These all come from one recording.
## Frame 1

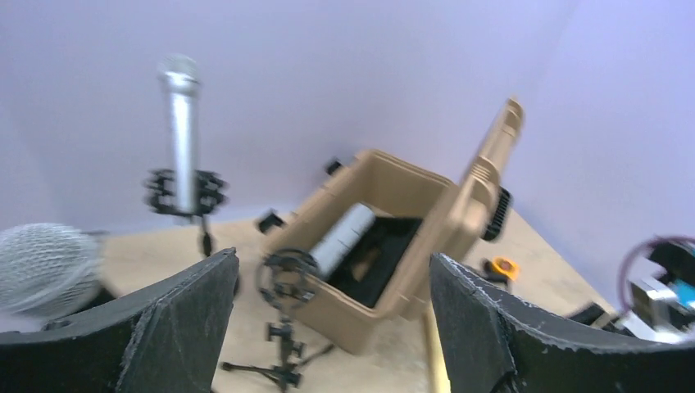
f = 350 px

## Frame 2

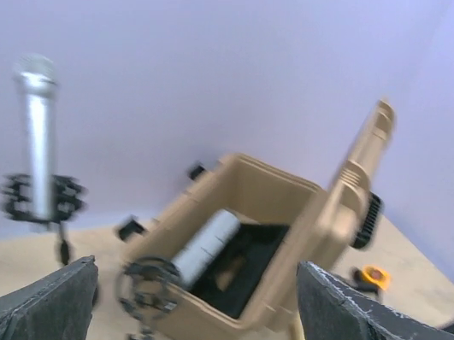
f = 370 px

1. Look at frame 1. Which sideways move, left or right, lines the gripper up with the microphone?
left
